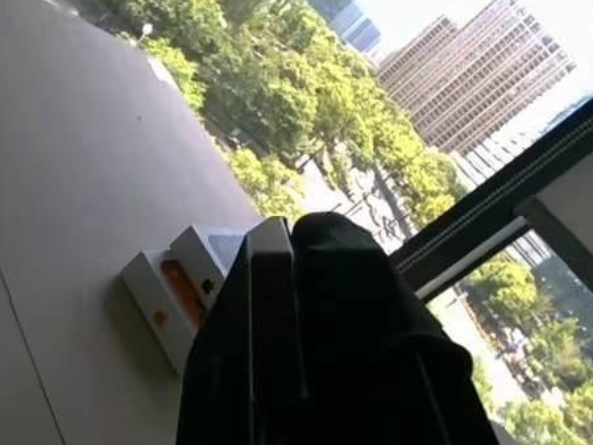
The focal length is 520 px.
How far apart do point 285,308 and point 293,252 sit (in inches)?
0.50

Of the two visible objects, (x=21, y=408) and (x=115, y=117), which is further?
(x=115, y=117)

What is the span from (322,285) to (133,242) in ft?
1.203

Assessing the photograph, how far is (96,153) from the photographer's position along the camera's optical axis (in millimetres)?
464

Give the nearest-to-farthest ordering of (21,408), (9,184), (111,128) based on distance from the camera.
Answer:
(21,408)
(9,184)
(111,128)

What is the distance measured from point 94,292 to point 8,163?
0.377 feet

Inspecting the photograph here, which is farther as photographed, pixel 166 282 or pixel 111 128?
pixel 111 128

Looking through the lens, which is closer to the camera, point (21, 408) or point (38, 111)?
point (21, 408)

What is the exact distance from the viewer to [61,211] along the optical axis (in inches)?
14.47

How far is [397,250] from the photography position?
2.863 feet

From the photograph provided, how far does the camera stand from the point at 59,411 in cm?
26.4

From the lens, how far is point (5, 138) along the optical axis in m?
0.370

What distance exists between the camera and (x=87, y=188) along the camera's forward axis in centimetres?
41.2

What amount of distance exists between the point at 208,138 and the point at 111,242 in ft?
1.327

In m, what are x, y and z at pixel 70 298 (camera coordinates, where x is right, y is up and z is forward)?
(-0.143, -0.048, 0.321)

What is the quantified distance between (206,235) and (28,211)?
0.126m

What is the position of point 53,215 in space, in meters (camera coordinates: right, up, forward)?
(-0.173, 0.005, 0.358)

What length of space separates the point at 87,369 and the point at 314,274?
0.268 metres

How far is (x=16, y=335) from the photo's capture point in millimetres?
272

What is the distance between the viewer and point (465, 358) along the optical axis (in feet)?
0.211

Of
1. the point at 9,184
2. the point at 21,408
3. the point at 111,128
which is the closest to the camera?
the point at 21,408

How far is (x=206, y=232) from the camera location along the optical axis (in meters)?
0.393

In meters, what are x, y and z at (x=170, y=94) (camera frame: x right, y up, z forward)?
(-0.189, 0.193, 0.763)
